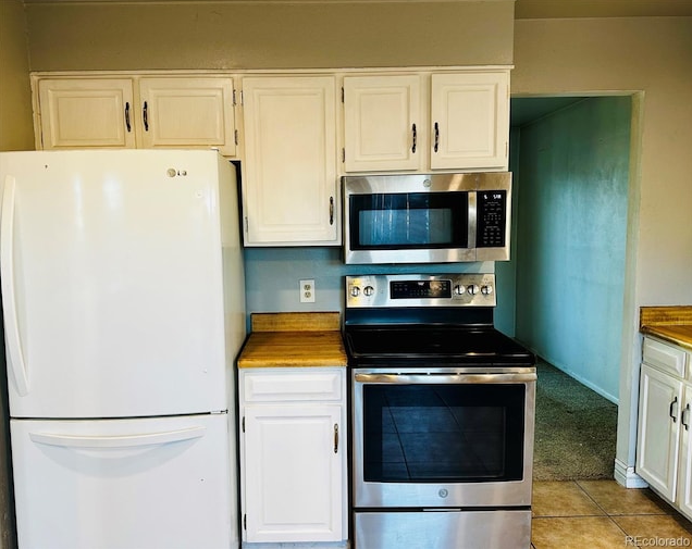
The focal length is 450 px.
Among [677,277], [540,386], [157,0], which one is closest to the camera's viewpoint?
[157,0]

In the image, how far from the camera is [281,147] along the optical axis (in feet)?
6.98

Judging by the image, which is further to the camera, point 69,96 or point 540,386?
point 540,386

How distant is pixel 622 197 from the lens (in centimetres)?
345

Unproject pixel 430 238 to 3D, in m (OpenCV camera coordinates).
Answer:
(0.39, -0.17, 2.09)

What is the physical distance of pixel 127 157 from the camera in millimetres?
1639

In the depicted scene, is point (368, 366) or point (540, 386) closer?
point (368, 366)

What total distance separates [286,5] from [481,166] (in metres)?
1.16

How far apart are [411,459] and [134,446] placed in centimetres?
111

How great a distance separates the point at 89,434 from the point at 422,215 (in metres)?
1.63

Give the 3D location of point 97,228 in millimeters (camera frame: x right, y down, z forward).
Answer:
(-903, -166, 1648)

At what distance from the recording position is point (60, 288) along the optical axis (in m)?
1.66

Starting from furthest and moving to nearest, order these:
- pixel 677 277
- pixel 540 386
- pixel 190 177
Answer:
pixel 540 386 → pixel 677 277 → pixel 190 177

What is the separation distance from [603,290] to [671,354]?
5.60 ft

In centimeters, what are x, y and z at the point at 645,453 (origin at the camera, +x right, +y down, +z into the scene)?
(155, 93, 236)

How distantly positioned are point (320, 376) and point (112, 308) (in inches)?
33.5

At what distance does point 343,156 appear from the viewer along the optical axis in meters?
2.14

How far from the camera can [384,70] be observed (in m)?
2.10

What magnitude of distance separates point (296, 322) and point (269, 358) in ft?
1.66

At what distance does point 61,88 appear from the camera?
207 centimetres

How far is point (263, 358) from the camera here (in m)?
1.94

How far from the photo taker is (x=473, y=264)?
2.42 m

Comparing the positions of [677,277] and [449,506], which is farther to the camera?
[677,277]
